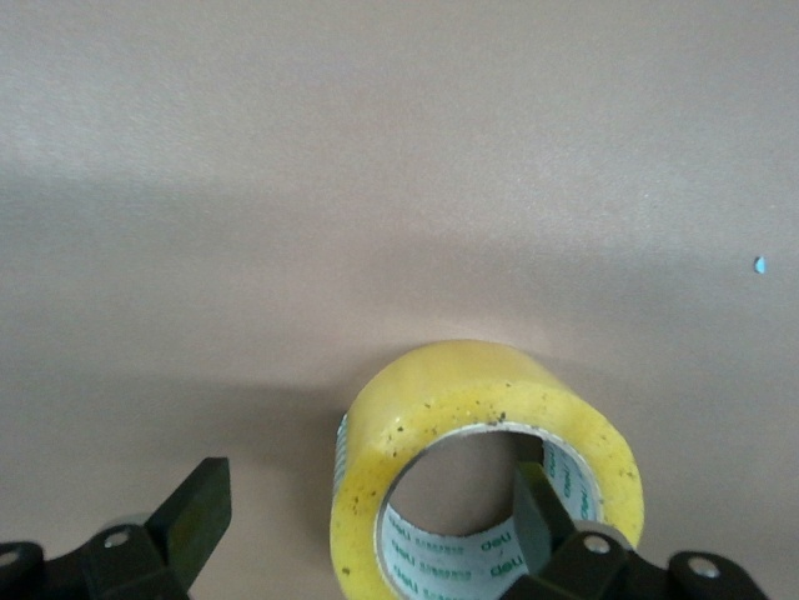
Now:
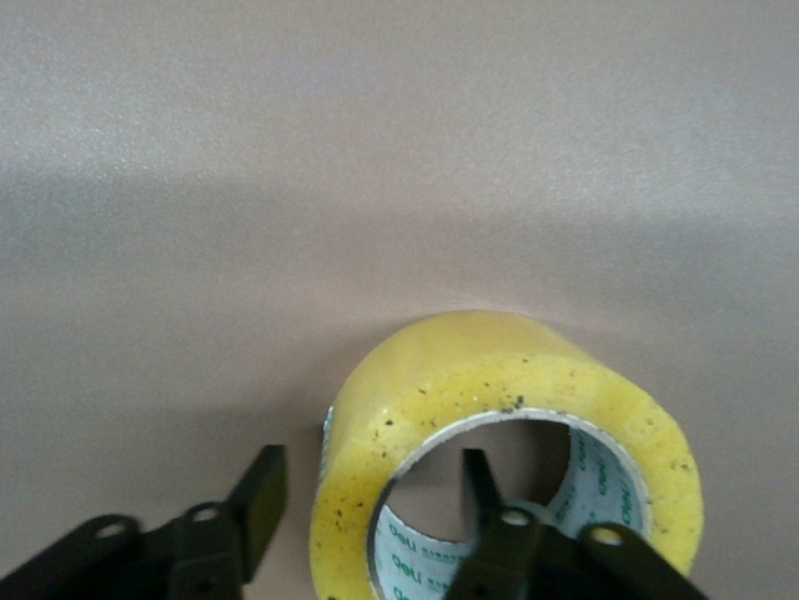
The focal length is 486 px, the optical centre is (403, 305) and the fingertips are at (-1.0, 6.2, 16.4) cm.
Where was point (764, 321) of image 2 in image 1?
[707, 359]
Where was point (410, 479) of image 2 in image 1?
[407, 479]
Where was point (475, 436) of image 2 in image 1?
[466, 443]
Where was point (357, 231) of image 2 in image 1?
[364, 256]
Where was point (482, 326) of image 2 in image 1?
[475, 355]
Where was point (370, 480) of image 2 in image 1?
[382, 474]
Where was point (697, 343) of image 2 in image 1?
[651, 374]
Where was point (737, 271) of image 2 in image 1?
[687, 317]
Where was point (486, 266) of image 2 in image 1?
[480, 303]
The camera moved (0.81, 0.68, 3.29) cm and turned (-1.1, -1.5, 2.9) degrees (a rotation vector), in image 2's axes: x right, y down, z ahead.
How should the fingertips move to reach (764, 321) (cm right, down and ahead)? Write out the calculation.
Match in image 1: (707, 359)
Lens distortion: small
Corrected for the turn = (707, 359) rotated by (1.1, 1.5, -2.9) degrees = (727, 334)
Shift in x = 727 − 764 = -37 px
Pixels from centre = 727 − 403 = 324 px
Depth = (focal length × move right − pixels from centre × move ahead) / shift = (486 × 0.81 − 324 × 3.29) / (-37) = (393.66 − 1065.96) / (-37) = -672.3 / (-37) = 18.2 cm
Right of the camera ≈ 13.7 cm
Down from the camera ≈ 0.6 cm
Offset = (right, down, depth) − fingertips = (13.7, 0.6, 18.2) − (-1.0, 6.2, 16.4) = (14.7, -5.6, 1.8) cm
Between the fingers? no
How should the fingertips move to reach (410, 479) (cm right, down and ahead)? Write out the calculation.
Match in image 1: (407, 479)
Lens distortion: small
Corrected for the turn = (407, 479) rotated by (1.1, 1.5, -2.9) degrees = (428, 468)
Shift in x = 428 − 410 = 18 px
Pixels from centre = 428 − 403 = 25 px
Depth = (focal length × move right − pixels from centre × move ahead) / shift = (486 × 0.81 − 25 × 3.29) / 18 = (393.66 − 82.25) / 18 = 311.41 / 18 = 17.3 cm
Right of the camera = (x − centre x) × depth / focal length = (410 − 403) × 17.3 / 486 = 0.2 cm
Down from the camera = (y − centre y) × depth / focal length = (479 − 305) × 17.3 / 486 = 6.2 cm
Offset = (right, down, depth) − fingertips = (0.2, 6.2, 17.3) − (-1.0, 6.2, 16.4) = (1.2, 0.0, 0.9) cm
Between the fingers? maybe
